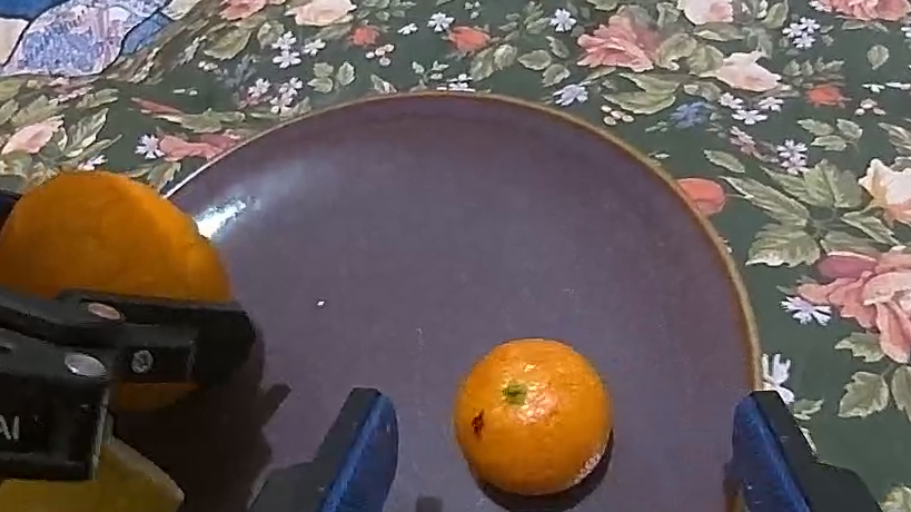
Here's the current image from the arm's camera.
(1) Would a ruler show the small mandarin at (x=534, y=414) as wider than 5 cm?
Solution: nope
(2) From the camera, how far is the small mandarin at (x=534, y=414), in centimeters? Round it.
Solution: approx. 13 cm
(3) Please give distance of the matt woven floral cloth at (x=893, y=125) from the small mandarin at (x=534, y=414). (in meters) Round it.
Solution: approx. 0.23 m
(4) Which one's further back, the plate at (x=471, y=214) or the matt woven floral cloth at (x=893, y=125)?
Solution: the matt woven floral cloth
